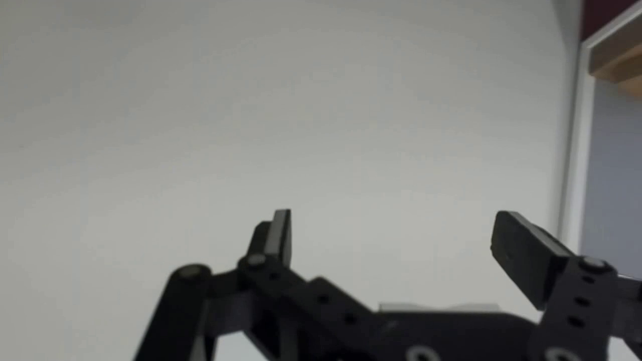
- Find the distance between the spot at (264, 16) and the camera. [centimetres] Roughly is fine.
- 88 cm.
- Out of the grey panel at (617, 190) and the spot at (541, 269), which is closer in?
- The spot at (541, 269).
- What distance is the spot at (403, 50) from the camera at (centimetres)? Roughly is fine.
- 88 cm.
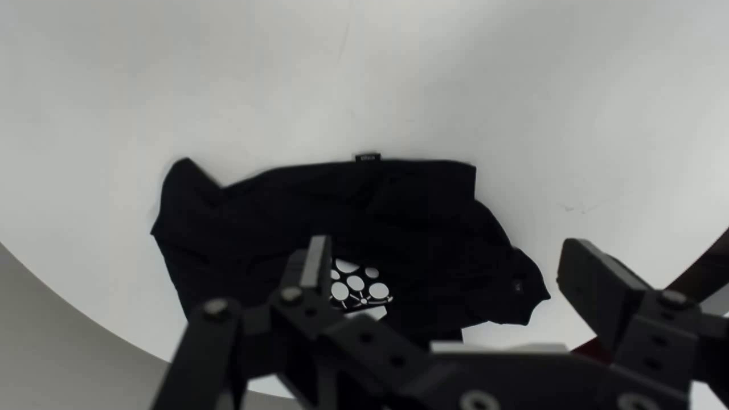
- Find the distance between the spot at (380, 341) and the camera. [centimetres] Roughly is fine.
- 9 cm.
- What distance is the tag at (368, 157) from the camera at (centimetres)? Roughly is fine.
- 42 cm.
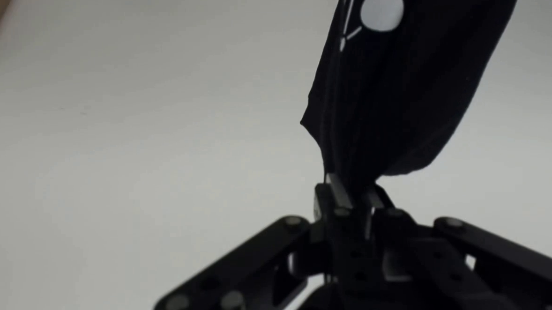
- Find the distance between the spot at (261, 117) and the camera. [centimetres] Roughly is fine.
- 86 cm.
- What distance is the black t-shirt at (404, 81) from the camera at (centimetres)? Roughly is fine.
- 22 cm.
